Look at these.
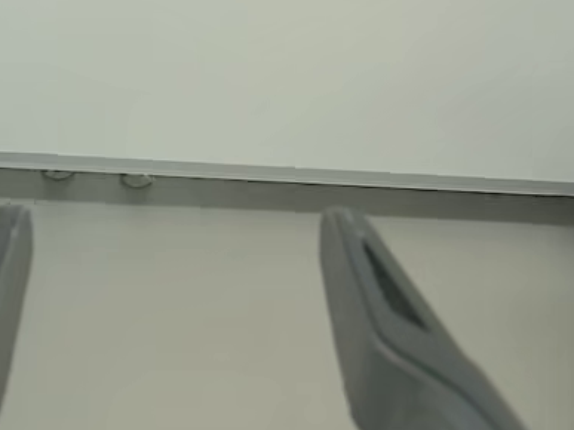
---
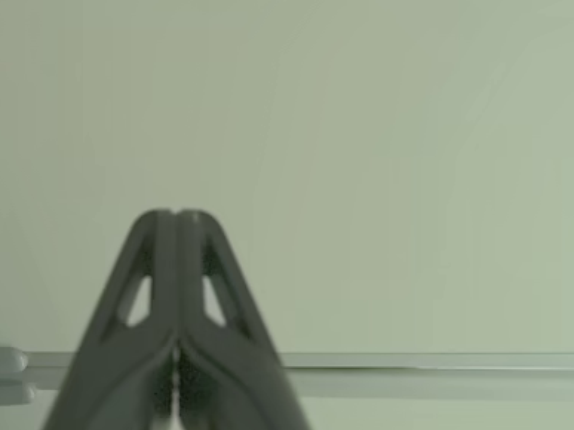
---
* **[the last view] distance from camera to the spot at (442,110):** 28.4 inches
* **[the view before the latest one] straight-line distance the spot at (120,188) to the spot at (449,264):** 15.3 inches
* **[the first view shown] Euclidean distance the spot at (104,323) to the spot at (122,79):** 9.6 inches
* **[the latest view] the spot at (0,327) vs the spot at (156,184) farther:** the spot at (0,327)
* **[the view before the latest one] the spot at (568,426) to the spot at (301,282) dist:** 11.0 inches
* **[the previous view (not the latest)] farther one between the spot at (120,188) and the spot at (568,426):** the spot at (120,188)
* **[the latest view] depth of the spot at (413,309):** 34.8 inches
